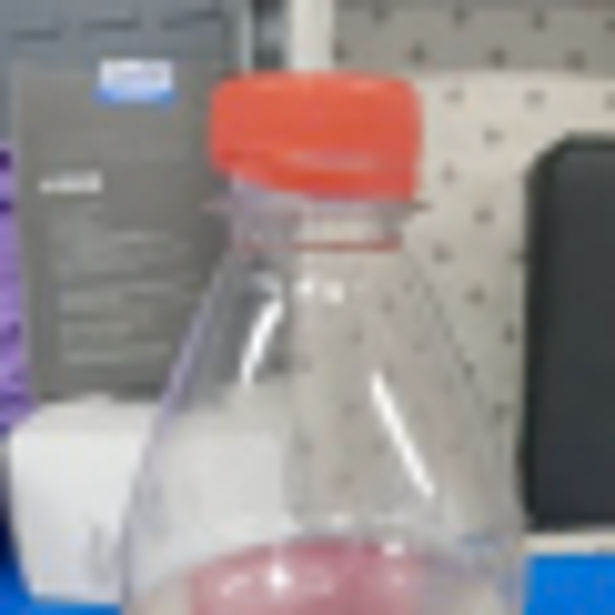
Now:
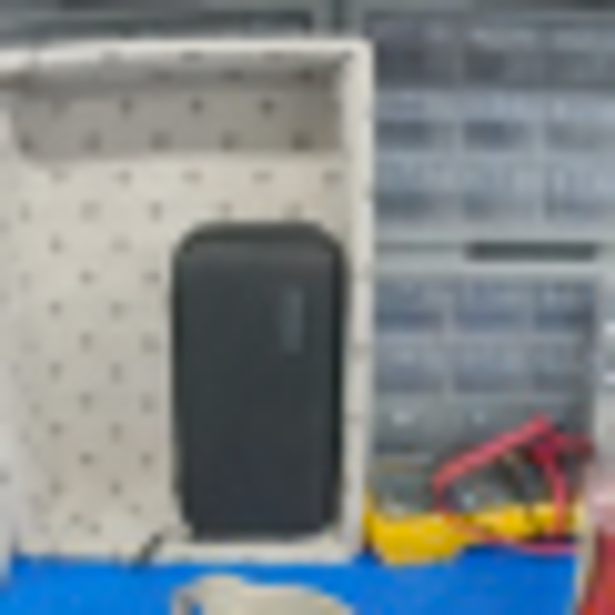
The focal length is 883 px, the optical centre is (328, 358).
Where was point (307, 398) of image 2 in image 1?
out of view
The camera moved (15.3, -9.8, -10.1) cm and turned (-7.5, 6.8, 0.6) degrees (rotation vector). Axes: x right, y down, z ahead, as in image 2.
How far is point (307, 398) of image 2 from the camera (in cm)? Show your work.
In image 1: out of view, so can't triangulate
Estimated depth ≈ 56.5 cm
